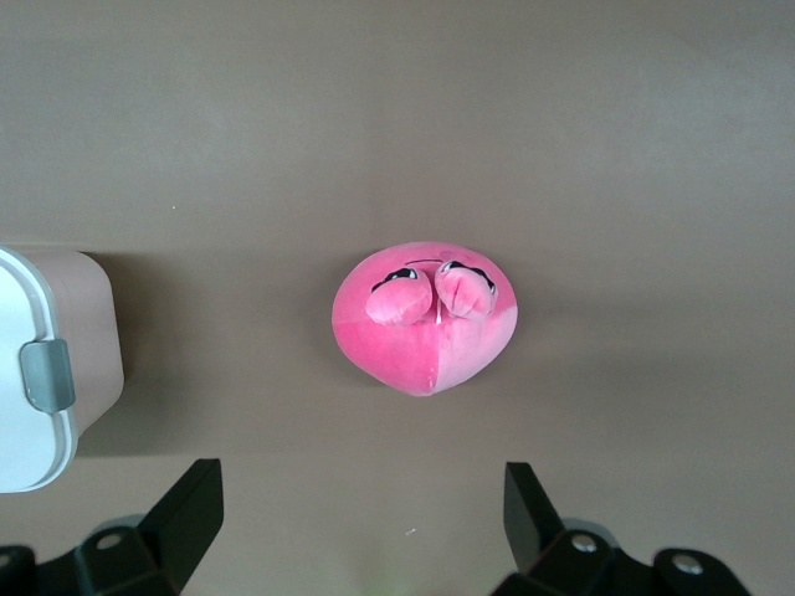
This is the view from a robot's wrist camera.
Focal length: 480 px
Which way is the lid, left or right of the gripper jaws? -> left
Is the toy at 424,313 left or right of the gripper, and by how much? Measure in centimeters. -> 3.3 cm to the right
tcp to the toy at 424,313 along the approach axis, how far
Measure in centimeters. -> 24.2 cm
